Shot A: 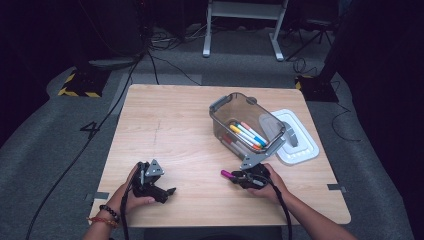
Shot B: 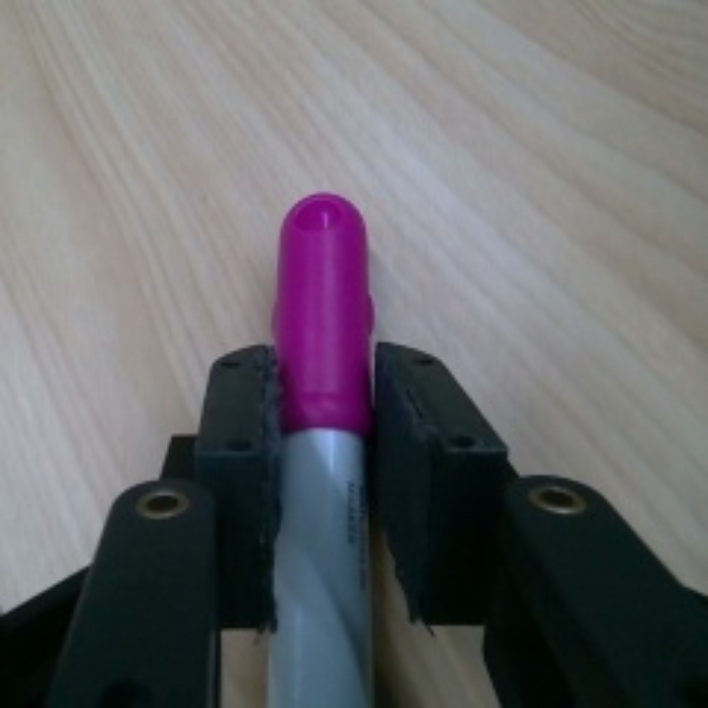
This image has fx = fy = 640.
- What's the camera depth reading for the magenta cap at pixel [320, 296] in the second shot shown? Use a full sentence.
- The depth of the magenta cap at pixel [320, 296] in the second shot shown is 9.5 cm.
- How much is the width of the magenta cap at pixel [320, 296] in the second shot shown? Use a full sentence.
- For the magenta cap at pixel [320, 296] in the second shot shown, the width is 1.5 cm.
